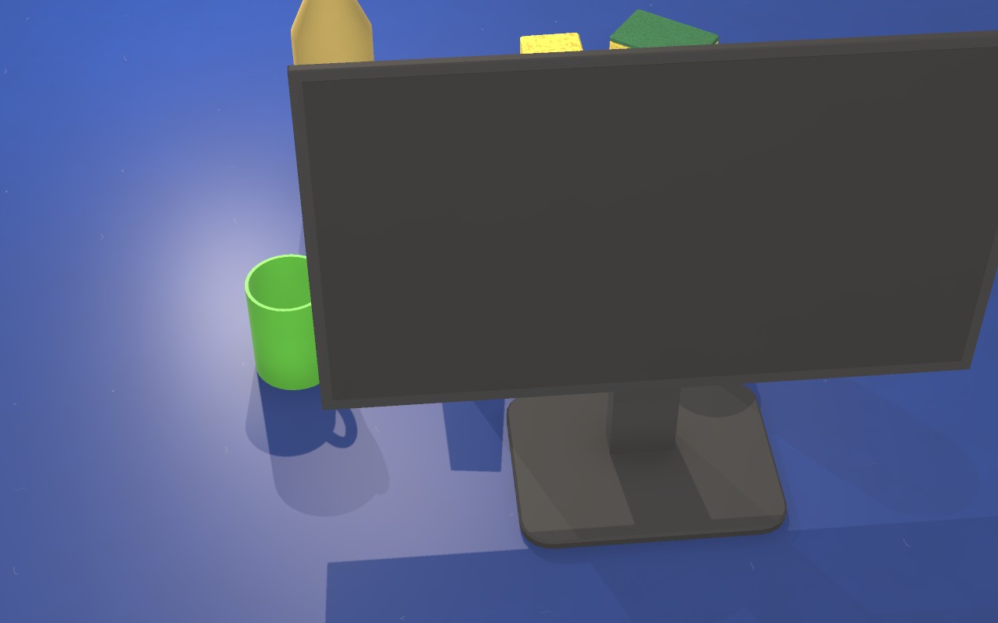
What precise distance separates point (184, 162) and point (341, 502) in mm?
496

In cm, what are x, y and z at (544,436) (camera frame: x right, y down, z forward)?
(3.9, 10.7, 142.4)

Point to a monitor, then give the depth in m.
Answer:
(646, 251), 1.243 m

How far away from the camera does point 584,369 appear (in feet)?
4.339

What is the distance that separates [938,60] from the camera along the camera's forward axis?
1147 millimetres

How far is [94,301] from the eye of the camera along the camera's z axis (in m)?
1.562

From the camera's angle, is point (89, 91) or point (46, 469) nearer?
point (46, 469)

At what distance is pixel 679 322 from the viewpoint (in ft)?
4.252

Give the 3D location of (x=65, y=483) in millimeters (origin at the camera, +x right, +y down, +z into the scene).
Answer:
(-362, 144, 1397)

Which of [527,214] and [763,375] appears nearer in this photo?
[527,214]

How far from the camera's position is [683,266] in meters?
1.257

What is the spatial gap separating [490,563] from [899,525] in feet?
1.104

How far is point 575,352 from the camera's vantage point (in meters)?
1.309

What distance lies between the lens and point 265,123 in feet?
5.792

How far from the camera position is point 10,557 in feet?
4.397

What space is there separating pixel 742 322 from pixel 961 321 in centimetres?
17.8

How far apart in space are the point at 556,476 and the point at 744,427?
0.564ft

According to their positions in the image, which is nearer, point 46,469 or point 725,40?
point 46,469
